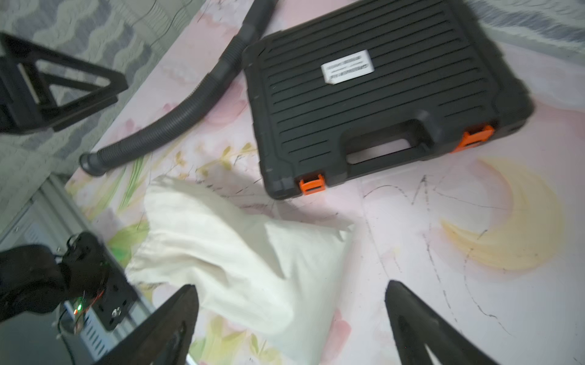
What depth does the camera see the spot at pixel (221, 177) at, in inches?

Close to 16.0 in.

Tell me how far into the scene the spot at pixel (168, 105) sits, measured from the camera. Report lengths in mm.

Somewhere near 488 mm.

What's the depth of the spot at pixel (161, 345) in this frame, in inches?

That's 2.8 in.

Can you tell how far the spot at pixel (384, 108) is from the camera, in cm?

Close to 28.8 cm.

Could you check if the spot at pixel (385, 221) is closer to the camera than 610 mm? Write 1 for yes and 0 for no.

1

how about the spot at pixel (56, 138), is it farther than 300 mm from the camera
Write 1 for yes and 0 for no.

1

